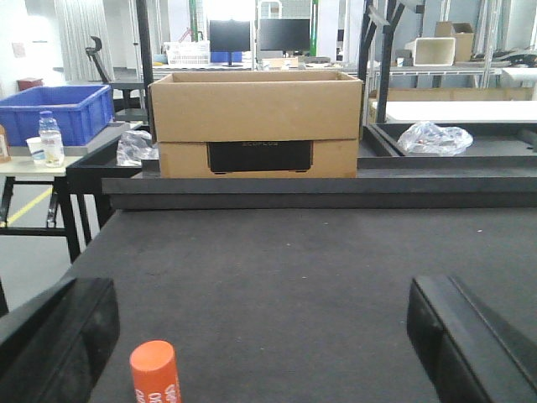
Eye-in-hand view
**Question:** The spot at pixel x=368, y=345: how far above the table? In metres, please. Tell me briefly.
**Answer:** The spot at pixel x=368, y=345 is 0.000 m above the table.

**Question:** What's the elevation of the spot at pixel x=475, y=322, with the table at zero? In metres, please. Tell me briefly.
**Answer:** Relative to the table, the height of the spot at pixel x=475, y=322 is 0.335 m.

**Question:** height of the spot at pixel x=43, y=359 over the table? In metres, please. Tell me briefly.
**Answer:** Measured up from the table, the spot at pixel x=43, y=359 is at 0.335 m.

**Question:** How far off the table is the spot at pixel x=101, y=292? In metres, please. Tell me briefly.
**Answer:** Measured up from the table, the spot at pixel x=101, y=292 is at 0.335 m.

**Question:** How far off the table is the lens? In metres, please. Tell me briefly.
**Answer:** The camera is 0.391 m above the table.

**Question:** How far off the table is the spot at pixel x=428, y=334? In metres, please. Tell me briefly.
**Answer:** Measured up from the table, the spot at pixel x=428, y=334 is at 0.329 m.

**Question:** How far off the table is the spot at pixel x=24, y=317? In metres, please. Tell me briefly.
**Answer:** Measured up from the table, the spot at pixel x=24, y=317 is at 0.338 m.

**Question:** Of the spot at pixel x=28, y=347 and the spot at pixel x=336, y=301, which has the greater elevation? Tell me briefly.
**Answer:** The one that's higher is the spot at pixel x=28, y=347.

